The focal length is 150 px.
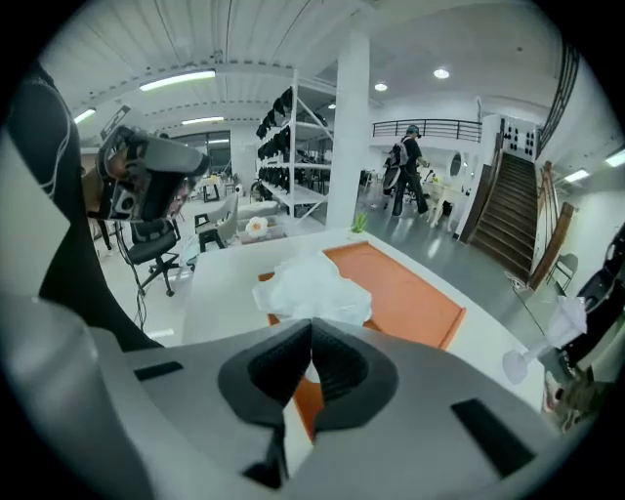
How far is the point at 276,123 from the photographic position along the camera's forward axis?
5.520 ft

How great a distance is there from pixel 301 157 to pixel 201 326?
2.316m

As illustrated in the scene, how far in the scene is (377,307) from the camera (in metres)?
0.187

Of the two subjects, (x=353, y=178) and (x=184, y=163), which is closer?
(x=184, y=163)

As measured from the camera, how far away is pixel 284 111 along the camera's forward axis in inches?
47.95

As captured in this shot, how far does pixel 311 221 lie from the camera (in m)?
2.339

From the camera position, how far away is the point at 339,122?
1216 mm

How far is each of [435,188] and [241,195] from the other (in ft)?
17.607

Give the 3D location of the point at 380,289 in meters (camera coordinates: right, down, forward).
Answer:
(0.107, 0.065, 0.215)

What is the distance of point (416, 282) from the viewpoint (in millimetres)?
222

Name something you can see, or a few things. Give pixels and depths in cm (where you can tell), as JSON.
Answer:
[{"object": "orange box", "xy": [409, 302], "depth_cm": 19.0}, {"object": "tissue", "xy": [313, 288]}]

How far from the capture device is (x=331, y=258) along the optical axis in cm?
27.9

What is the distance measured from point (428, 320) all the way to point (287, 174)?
1616 mm

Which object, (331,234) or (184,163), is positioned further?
(331,234)

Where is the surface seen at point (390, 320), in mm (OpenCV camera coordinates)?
(101, 95, 167)

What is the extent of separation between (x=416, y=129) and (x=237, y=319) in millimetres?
3038

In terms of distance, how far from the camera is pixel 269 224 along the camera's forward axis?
84.06 inches

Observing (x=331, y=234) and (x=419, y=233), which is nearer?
(x=331, y=234)
